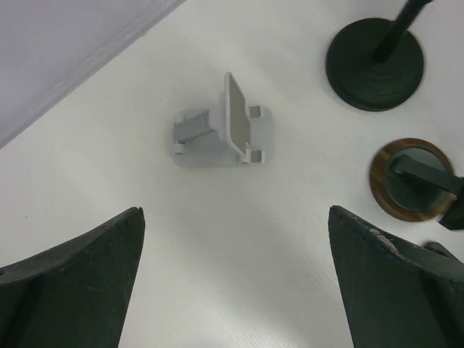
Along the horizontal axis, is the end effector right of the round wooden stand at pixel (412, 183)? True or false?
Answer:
false
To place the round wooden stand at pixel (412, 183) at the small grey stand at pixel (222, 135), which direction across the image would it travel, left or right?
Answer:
left
